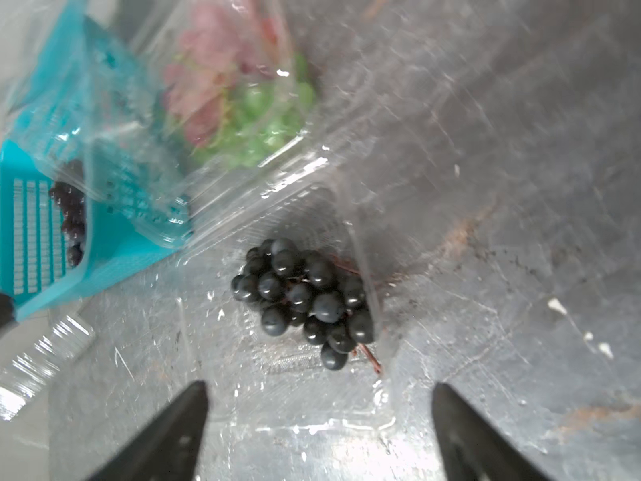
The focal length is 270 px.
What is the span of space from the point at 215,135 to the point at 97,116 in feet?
0.349

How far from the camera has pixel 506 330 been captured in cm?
15.1

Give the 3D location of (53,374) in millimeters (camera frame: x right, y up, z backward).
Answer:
(-541, -255, -553)

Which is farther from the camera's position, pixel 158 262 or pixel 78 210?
pixel 78 210

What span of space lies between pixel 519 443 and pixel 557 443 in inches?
4.49

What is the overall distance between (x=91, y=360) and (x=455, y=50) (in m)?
0.627

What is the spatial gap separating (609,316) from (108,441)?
1.933 ft

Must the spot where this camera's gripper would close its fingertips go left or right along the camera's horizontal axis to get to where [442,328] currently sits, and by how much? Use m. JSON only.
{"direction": "right", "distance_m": 0.075}

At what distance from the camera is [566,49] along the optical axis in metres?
0.143

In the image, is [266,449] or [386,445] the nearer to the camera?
[386,445]

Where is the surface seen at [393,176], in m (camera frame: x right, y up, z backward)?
(0.052, 0.043, -0.191)

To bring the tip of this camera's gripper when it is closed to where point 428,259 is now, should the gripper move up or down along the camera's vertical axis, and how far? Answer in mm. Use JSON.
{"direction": "up", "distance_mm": 39}

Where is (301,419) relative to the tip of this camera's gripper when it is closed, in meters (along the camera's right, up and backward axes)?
(-0.018, -0.087, -0.127)

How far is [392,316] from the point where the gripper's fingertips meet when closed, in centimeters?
10.3

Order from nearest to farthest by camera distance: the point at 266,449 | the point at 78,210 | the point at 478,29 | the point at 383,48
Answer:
the point at 478,29
the point at 383,48
the point at 266,449
the point at 78,210

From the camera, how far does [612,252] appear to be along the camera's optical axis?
13.0 cm

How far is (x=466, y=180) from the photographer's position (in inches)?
6.54

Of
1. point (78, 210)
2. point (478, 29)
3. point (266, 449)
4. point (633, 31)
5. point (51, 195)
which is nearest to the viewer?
point (633, 31)

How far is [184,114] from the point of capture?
20.7 cm

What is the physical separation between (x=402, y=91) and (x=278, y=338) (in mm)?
210

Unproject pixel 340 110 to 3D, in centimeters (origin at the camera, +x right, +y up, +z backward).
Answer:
(1.6, 9.7, -21.7)

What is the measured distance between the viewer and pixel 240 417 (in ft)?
0.853

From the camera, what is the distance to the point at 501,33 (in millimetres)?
160

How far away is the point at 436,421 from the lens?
3.80 inches

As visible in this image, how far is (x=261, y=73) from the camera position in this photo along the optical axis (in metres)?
0.193

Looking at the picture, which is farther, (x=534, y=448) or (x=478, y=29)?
(x=478, y=29)

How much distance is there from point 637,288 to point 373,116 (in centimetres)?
17.2
